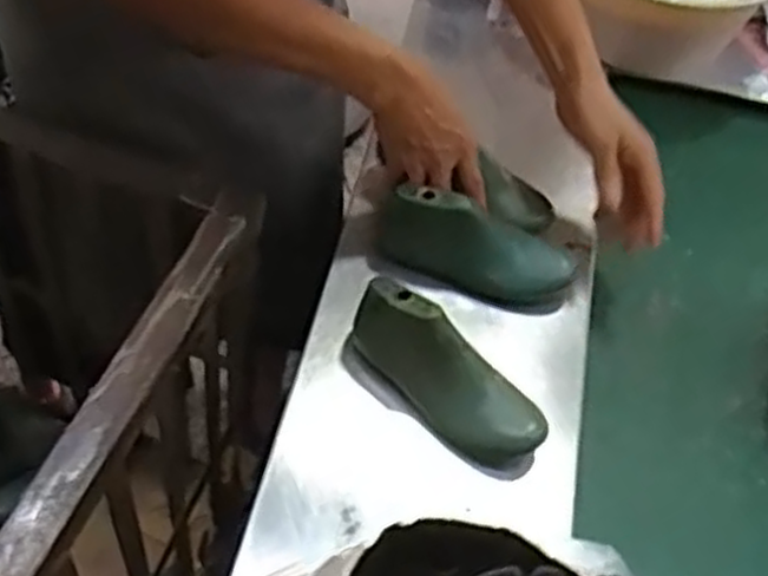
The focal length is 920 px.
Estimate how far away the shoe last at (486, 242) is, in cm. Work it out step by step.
Edge pixels: (378, 209), (570, 290)
Real span: about 19.4 cm
Span in the image = sqrt((570 - 378)^2 + (290 - 209)^2) = 208 px
Distance = focal length * real span / span in the image = 920 * 19.4 / 208 = 85.8 cm
